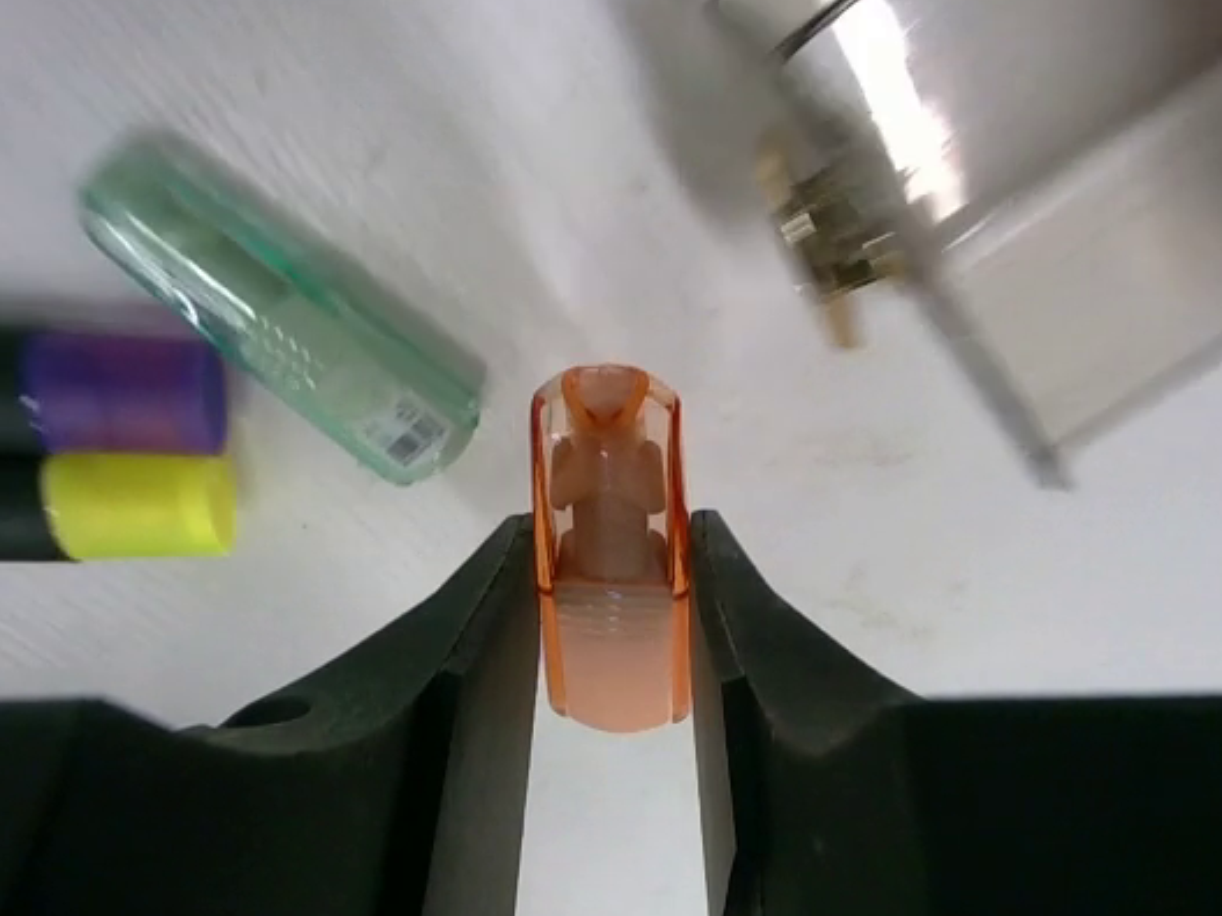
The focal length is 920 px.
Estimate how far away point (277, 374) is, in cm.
18.1
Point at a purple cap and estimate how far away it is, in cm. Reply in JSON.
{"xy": [96, 390], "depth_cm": 17.5}
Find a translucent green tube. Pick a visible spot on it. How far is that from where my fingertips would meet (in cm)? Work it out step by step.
Where the fingertips would meet: pixel (616, 533), depth ≈ 14.9 cm
Translucent green tube: pixel (369, 374), depth ≈ 18.3 cm
Ahead = object depth - fingertip depth = 18.3 - 14.9 = 3.4 cm
Right of the fingertips ≈ -5.1 cm
Down from the fingertips ≈ -2.7 cm
Straight-line distance = sqrt(ahead^2 + right^2 + down^2) = sqrt(3.4^2 + (-5.1)^2 + (-2.7)^2) = 6.7 cm
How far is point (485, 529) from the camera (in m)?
0.223
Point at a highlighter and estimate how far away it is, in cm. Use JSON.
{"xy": [75, 506], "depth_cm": 18.7}
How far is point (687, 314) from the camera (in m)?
0.199
